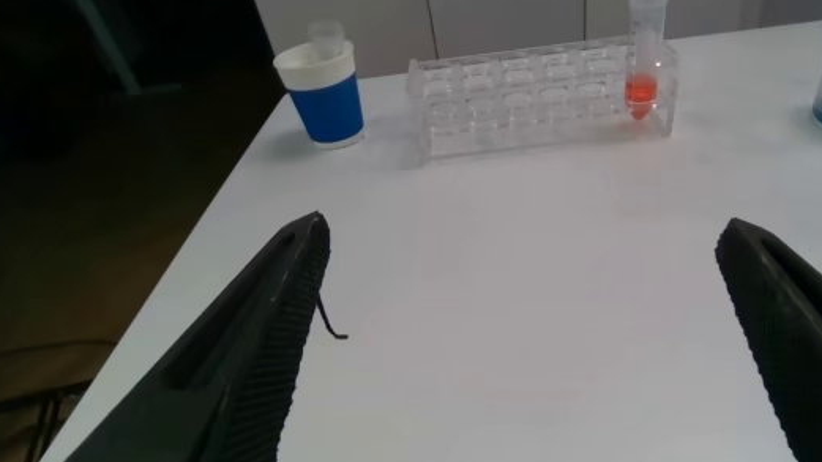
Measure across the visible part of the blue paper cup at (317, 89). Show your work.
Real span: about 10.0 cm
Edge pixels: (312, 48), (325, 146)
Span in the image = sqrt((325 - 312)^2 + (146 - 48)^2) = 99 px
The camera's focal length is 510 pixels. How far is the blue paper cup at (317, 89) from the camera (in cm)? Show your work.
Distance from the camera = focal length * real span / span in the image = 510 * 10.0 / 99 = 51.5 cm
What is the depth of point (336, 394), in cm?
30.0
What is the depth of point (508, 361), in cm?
30.2
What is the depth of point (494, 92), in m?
0.450
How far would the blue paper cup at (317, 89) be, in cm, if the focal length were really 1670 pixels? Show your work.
Distance from the camera = focal length * real span / span in the image = 1670 * 10.0 / 99 = 168.7 cm
